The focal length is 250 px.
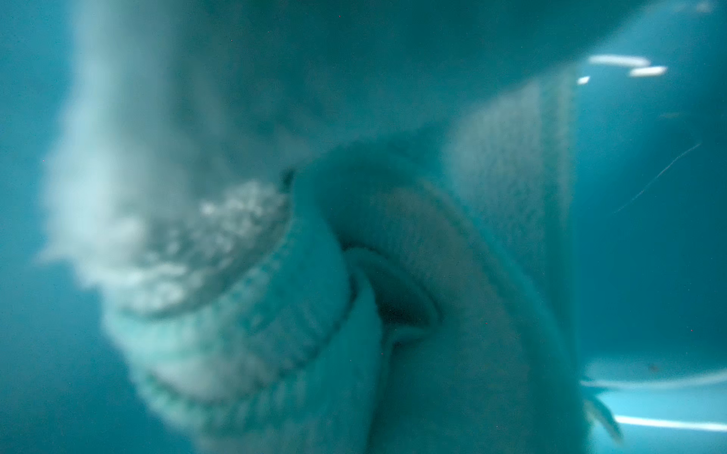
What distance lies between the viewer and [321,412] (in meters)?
0.068

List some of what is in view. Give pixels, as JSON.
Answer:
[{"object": "blue inner wall", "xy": [648, 235]}, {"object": "cloth", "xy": [275, 313]}]

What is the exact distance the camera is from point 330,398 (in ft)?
0.229
